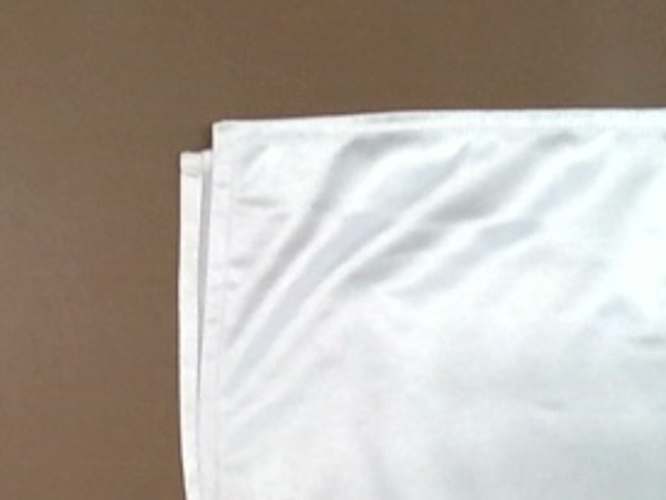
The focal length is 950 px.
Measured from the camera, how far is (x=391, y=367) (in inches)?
20.35

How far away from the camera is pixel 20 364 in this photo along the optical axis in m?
0.496

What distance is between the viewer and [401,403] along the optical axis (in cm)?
51.6

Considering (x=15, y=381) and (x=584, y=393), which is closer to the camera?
(x=15, y=381)

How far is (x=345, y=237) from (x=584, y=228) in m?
0.127

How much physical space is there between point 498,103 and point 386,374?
0.509 ft

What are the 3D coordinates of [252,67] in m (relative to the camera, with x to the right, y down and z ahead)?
(-0.044, -0.097, 0.523)

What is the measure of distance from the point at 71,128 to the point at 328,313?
170 mm

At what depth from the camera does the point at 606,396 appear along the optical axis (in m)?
0.529

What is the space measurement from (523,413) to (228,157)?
0.210m

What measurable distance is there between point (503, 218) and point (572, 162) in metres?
0.046

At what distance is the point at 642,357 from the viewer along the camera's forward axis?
0.533 meters

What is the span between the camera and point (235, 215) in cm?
51.2

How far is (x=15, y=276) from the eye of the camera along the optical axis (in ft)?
1.639

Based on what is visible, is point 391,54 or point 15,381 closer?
point 15,381

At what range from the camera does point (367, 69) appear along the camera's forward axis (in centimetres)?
52.9

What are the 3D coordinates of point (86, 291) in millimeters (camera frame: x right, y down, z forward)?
(-133, 22, 503)

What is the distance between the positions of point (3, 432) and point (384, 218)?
0.237m

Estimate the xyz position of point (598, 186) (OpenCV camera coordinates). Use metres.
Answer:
(0.138, -0.031, 0.536)

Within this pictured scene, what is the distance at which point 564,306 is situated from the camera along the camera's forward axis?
0.530 metres
